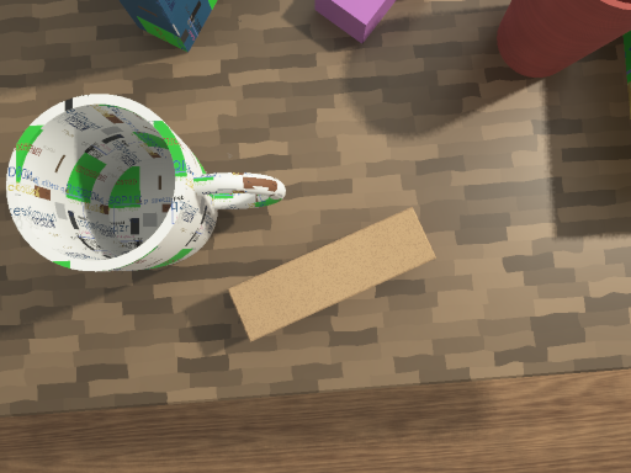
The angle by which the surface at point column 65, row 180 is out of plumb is 2°.
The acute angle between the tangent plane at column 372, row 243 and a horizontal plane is 0°.
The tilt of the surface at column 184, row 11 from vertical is 0°.
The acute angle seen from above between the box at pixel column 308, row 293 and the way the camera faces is 66°.
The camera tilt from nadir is 4°.
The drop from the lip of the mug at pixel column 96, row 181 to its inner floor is 83 millimetres.
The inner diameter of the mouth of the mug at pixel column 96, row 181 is 70 millimetres.
